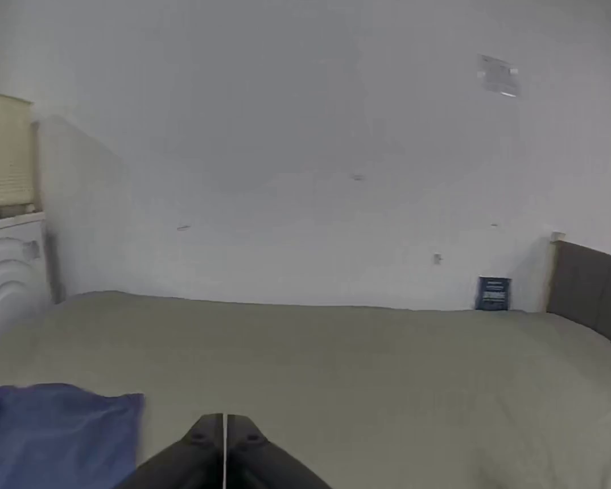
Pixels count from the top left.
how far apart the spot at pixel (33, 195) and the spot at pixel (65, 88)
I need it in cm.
49.7 centimeters
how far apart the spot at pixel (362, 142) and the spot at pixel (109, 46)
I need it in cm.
109.2 centimeters
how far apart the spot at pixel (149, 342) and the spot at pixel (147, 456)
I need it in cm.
41.9 centimeters
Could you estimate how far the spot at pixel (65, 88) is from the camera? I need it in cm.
102.6 centimeters
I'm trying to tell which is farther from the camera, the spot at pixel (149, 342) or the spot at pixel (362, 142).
the spot at pixel (362, 142)
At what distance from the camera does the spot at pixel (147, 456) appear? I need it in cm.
36.4 centimeters
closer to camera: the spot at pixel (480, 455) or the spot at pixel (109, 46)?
the spot at pixel (480, 455)
